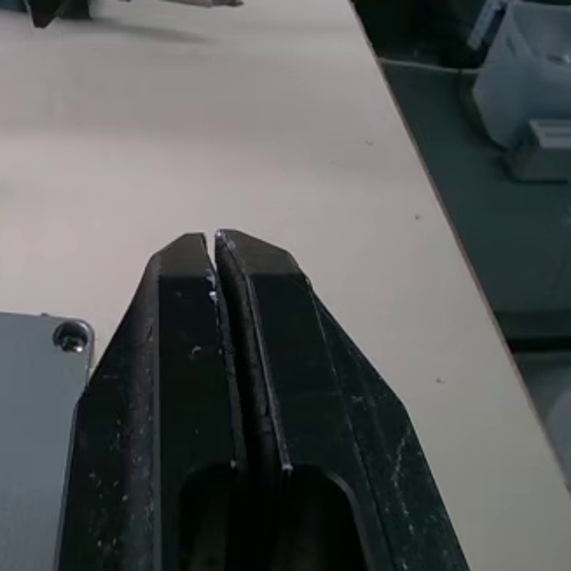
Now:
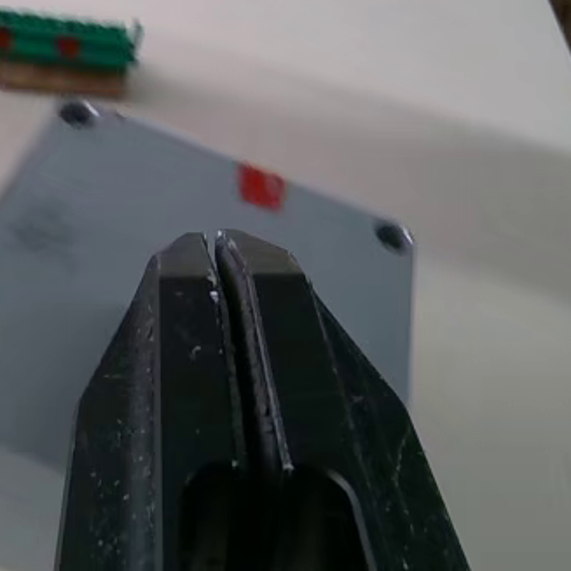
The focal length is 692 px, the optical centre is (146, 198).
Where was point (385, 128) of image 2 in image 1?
[169, 166]
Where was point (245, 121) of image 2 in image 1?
[27, 202]
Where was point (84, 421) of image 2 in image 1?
on the gripper
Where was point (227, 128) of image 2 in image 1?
[10, 215]
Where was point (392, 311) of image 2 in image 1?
[63, 421]
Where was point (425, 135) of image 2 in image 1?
[210, 160]
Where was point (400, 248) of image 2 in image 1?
[80, 342]
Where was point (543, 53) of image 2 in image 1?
[332, 33]
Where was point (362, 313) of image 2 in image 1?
[30, 434]
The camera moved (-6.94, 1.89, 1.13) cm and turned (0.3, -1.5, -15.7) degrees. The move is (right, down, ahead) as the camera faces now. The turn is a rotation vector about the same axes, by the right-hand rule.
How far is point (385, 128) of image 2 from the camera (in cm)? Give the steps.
Same point in image 1: (169, 166)
Lens distortion: small
Without the rotation = (169, 166) rotated by (-0.3, 1.5, 15.7) degrees = (194, 179)
Shift in x = 194 - 385 = -191 px
Pixels from centre = 194 - 146 = 48 px
Depth = (focal length * move right - pixels from centre * move ahead) / shift = (692 * (-6.94) - 48 * 1.13) / (-191) = (-4802.48 - 54.24) / (-191) = -4856.72 / (-191) = 25.4 cm
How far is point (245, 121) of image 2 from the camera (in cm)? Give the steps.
Same point in image 1: (27, 202)
Lens distortion: small
Without the rotation = (27, 202) rotated by (-0.3, 1.5, 15.7) degrees = (48, 176)
Shift in x = 48 - 245 = -197 px
Pixels from centre = 48 - 146 = -98 px
Depth = (focal length * move right - pixels from centre * move ahead) / shift = (692 * (-6.94) - (-98) * 1.13) / (-197) = (-4802.48 - (-110.74)) / (-197) = -4691.74 / (-197) = 23.8 cm
